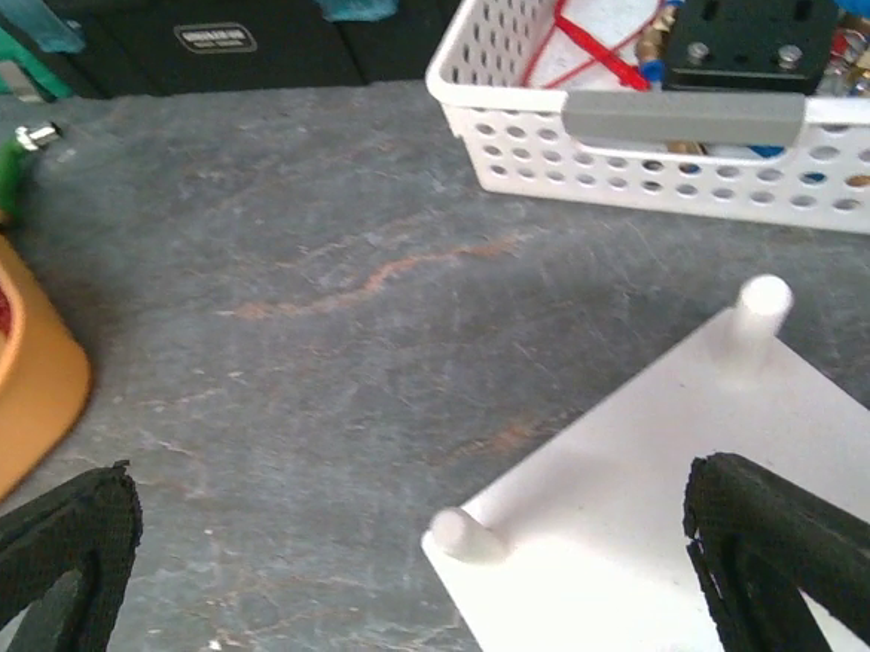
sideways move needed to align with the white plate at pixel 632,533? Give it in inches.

For the white plate at pixel 632,533: 3.3 inches right.

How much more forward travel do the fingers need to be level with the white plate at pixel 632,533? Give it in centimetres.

Around 7.4 centimetres forward.

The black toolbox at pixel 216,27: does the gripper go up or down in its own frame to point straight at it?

In gripper coordinates, pointing straight at the black toolbox at pixel 216,27 requires the gripper to move up.

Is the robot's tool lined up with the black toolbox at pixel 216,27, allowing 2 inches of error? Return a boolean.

false

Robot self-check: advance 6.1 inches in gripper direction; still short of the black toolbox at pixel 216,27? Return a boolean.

true

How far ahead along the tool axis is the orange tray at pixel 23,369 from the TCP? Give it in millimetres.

That'd be 160 millimetres.

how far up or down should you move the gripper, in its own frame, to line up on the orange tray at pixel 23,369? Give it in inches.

The up/down offset of the orange tray at pixel 23,369 from the tool axis, in the gripper frame, is 3.5 inches down.

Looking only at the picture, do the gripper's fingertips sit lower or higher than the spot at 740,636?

In the picture, the gripper's fingertips appear higher than the spot at 740,636.

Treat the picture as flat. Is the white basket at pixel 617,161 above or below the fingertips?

In the picture, the white basket at pixel 617,161 is above the fingertips.

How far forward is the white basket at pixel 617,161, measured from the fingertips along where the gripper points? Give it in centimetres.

18.3 centimetres along the approach axis.

